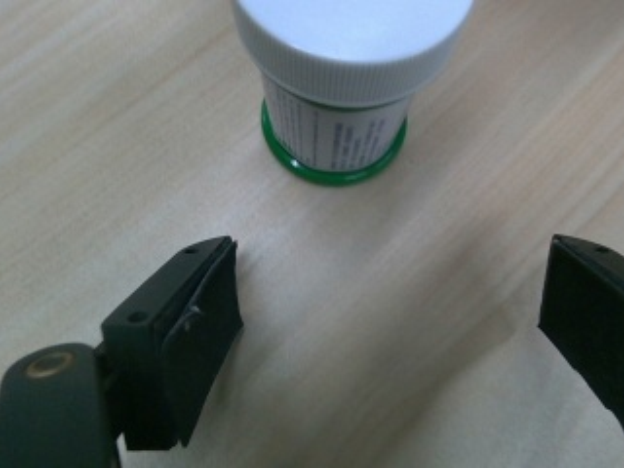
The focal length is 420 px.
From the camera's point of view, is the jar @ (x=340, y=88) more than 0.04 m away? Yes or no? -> Yes.
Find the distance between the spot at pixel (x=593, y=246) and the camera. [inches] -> Around 3.1 in.
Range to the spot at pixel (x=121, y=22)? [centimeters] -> Around 12.3 cm.
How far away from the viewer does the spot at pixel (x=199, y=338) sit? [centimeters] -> Around 7.4 cm.
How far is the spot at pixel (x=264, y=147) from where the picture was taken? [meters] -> Around 0.116 m.
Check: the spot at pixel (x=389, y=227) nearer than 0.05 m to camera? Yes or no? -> No.
